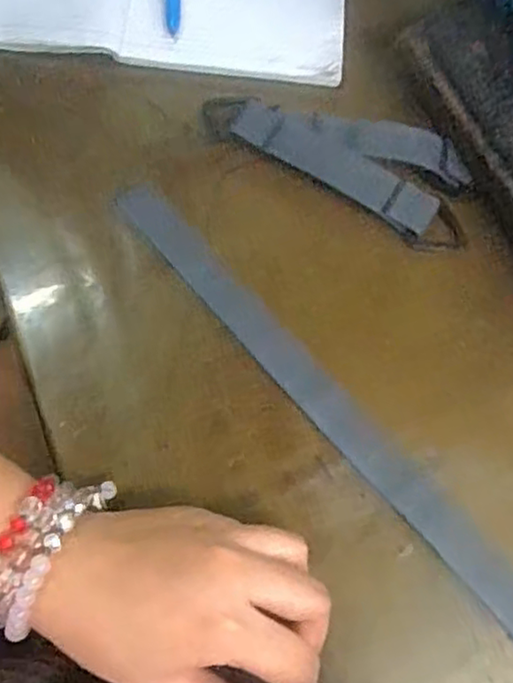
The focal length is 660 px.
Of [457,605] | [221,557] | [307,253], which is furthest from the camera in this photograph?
[307,253]

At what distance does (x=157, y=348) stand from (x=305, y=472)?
0.10 metres

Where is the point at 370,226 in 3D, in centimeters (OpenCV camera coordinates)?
(6.5, -6.8, 39.0)

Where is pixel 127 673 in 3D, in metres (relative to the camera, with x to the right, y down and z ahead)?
(-0.052, 0.131, 0.267)

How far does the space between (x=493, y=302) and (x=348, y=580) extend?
0.16 metres

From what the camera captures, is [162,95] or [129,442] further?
[162,95]

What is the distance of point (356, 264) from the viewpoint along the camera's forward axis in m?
0.38

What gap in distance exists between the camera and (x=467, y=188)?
1.286 feet

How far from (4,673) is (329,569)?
0.18 meters

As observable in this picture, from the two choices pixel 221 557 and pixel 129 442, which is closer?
pixel 221 557

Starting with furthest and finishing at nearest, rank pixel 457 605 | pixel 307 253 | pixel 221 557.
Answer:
1. pixel 307 253
2. pixel 457 605
3. pixel 221 557

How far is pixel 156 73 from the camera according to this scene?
41.2cm

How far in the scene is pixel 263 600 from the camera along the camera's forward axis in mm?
270

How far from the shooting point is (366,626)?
0.32 meters

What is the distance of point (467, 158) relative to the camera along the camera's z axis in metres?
0.39

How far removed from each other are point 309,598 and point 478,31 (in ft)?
1.07

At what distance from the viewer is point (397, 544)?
334 mm

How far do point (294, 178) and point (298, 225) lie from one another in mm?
29

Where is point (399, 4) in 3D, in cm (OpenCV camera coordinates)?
(9.1, -21.6, 41.8)

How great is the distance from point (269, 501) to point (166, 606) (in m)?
0.09

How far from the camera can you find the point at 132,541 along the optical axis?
280mm

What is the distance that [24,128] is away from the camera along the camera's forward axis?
42.1 centimetres

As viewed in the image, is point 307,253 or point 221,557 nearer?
point 221,557
